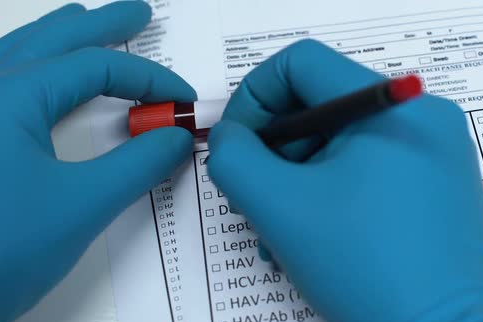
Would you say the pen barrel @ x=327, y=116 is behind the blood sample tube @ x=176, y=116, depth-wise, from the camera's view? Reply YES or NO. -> NO
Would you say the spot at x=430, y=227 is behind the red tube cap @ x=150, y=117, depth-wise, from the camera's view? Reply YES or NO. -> NO
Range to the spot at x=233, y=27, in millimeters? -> 477 millimeters
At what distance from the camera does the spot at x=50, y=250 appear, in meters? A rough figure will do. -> 0.39 meters
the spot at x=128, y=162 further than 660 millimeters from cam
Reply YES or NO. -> NO
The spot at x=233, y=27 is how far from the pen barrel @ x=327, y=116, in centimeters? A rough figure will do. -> 13 centimeters
